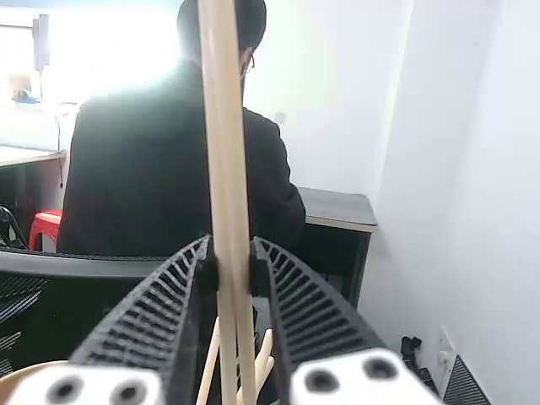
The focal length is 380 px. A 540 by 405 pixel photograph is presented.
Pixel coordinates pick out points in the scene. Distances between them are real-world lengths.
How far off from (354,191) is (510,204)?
618mm

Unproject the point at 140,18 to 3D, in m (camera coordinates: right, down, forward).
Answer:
(-0.587, -0.839, 1.807)

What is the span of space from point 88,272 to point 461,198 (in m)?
1.172

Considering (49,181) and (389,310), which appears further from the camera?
(49,181)

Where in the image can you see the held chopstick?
[227, 169]

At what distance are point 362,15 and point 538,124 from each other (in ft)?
2.596

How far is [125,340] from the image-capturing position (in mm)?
88

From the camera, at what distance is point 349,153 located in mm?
1509

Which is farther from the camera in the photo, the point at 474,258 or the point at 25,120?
the point at 25,120

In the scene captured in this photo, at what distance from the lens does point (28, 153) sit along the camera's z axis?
1875 millimetres

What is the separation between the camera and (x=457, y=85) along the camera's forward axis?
51.10 inches

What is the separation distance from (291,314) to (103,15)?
2135 millimetres

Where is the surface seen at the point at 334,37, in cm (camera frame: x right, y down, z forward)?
(26.6, -61.5, 147.7)

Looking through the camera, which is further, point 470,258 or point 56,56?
point 56,56

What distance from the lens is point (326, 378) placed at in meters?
0.079

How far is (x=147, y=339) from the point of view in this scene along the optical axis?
3.46 inches

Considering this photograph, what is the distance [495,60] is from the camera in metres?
1.177

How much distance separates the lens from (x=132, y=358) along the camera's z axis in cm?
8.3
